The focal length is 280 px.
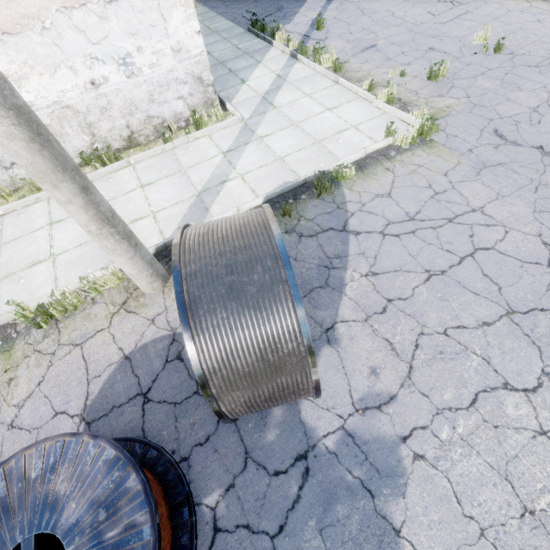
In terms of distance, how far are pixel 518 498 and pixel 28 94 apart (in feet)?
32.0

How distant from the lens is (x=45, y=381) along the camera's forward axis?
12.9 feet

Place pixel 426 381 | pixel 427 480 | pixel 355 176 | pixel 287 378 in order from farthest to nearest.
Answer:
pixel 355 176 > pixel 426 381 > pixel 427 480 > pixel 287 378

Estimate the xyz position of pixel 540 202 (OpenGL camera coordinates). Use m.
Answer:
(4.57, 1.25, -4.72)

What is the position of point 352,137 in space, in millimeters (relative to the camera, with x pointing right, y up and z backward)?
(1783, 3142, -6305)

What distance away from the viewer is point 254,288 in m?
2.06

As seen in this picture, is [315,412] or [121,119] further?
[121,119]

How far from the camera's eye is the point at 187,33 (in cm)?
596

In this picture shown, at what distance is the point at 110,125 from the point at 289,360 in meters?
7.26

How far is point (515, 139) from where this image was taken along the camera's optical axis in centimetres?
556

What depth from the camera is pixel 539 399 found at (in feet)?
10.4

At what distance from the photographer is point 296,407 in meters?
3.40

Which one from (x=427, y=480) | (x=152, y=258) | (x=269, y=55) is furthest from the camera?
(x=269, y=55)

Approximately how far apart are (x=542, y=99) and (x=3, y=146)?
9843 mm

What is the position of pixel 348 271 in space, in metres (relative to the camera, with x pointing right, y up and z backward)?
(1.17, 0.05, -4.38)

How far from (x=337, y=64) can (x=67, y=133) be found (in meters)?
7.30

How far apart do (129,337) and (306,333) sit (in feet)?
10.8

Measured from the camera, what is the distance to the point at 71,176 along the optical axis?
2.82m

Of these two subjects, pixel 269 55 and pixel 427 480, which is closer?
pixel 427 480

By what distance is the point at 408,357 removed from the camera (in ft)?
11.6

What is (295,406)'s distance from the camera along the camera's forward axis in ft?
11.2

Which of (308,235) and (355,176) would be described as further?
(355,176)

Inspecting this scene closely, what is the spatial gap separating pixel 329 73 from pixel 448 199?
5.51 metres
